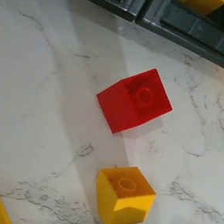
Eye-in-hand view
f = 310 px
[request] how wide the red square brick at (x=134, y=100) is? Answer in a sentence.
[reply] The red square brick at (x=134, y=100) is roughly 0.032 m across.
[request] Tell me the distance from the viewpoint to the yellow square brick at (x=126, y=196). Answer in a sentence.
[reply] Seen from the camera, the yellow square brick at (x=126, y=196) lies at a depth of 0.205 m.
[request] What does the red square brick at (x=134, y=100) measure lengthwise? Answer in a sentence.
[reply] The estimated length of the red square brick at (x=134, y=100) is 0.050 m.
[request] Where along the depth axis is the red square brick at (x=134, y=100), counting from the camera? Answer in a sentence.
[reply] Measured from the camera, the red square brick at (x=134, y=100) is 0.205 m away.
